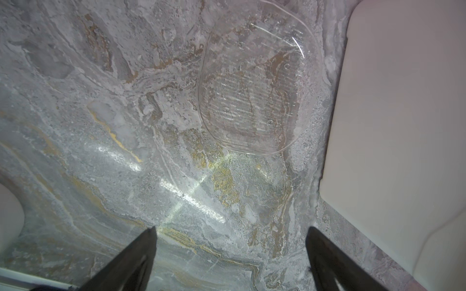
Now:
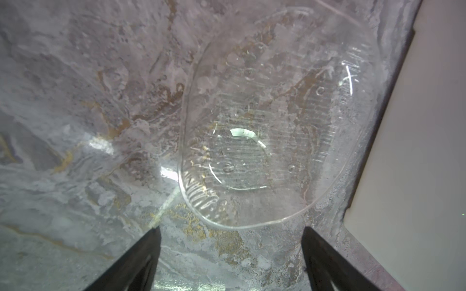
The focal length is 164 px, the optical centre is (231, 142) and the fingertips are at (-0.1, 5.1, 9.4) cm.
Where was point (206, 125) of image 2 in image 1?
[213, 73]
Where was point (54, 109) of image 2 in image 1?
[136, 45]
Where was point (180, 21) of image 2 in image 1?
[205, 11]
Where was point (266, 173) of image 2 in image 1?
[252, 122]
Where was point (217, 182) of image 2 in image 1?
[217, 118]
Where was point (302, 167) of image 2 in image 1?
[278, 124]
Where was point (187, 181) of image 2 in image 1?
[198, 111]
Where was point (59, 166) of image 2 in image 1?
[129, 79]
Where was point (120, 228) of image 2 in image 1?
[151, 136]
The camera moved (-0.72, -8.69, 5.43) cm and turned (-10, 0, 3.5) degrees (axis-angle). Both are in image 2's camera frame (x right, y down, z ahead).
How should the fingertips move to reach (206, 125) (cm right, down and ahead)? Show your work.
Same point in image 1: (213, 73)
Lens distortion: small
Corrected for the turn = (213, 73) rotated by (10, 0, -3.5) degrees = (206, 38)
Shift in y = 38 - 125 = -87 px
Pixels from centre = 38 - 142 = -104 px
Depth = (focal length * move down - pixels from centre * move ahead) / shift = (164 * (-8.69) - (-104) * 5.43) / (-87) = (-1425.16 - (-564.72)) / (-87) = -860.44 / (-87) = 9.9 cm
Right of the camera = (x - centre x) * depth / focal length = (206 - 231) * 9.9 / 164 = -1.5 cm
Down from the camera = (y - centre y) * depth / focal length = (125 - 142) * 9.9 / 164 = -1.0 cm
From the fingertips = (right, down, depth) - fingertips = (-1.5, -1.0, 9.9) - (-0.1, 5.1, 9.4) = (-1.4, -6.1, 0.5) cm
If I closed now, would that point be between the fingertips? no
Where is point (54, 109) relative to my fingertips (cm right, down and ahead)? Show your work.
Same point in image 1: (136, 45)
Lens distortion: small, but non-square pixels can throw off triangulation
Estimated depth ≈ 7.7 cm
Right of the camera = (x - centre x) * depth / focal length = (54 - 231) * 7.7 / 164 = -8.3 cm
Down from the camera = (y - centre y) * depth / focal length = (109 - 142) * 7.7 / 164 = -1.5 cm
From the fingertips = (right, down, depth) - fingertips = (-8.3, -1.5, 7.7) - (-0.1, 5.1, 9.4) = (-8.2, -6.6, -1.7) cm
If I closed now, would that point be between the fingertips? no
